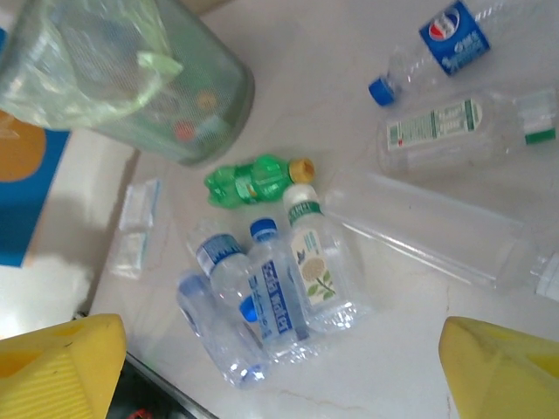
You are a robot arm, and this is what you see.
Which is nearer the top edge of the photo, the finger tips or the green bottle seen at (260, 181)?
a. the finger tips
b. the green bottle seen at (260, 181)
b.
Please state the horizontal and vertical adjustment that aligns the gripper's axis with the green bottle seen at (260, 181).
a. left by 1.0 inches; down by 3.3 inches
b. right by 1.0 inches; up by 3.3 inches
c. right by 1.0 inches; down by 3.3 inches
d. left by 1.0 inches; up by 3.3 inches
a.
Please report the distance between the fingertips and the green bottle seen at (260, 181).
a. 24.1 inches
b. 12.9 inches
b.
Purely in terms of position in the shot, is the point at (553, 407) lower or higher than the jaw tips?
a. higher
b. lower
b.
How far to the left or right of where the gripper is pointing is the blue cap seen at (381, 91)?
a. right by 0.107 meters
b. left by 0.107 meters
a.
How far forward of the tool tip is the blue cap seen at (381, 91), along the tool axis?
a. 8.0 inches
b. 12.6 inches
b.
